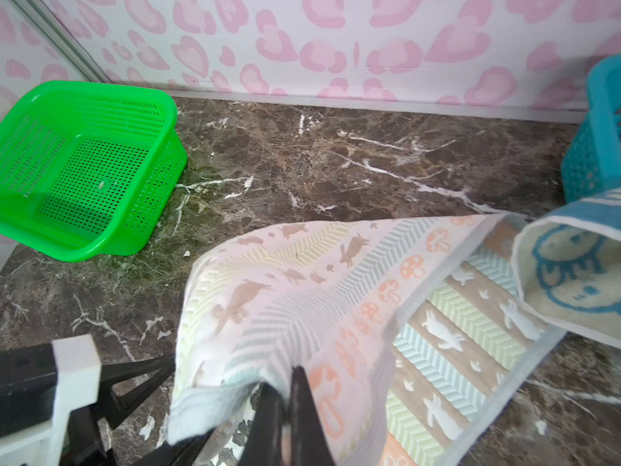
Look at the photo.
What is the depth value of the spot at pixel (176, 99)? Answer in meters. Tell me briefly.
Maybe 0.513 m.
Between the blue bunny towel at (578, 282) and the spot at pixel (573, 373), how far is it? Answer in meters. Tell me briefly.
roughly 0.128 m
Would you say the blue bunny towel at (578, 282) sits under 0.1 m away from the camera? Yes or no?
no
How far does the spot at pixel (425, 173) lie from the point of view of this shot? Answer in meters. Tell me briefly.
About 0.376 m.
